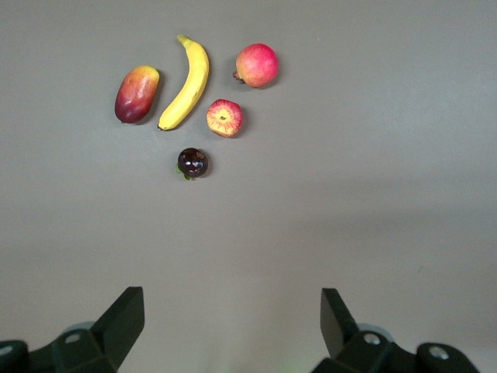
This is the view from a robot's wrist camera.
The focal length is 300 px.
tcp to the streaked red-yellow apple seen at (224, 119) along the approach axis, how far Approximately 41.4 cm.
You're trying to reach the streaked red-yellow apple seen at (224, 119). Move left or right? Going by the photo, left.
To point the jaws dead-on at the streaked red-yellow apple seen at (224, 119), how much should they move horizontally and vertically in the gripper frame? Move the gripper 3.9 cm to the left and 15.8 cm up.
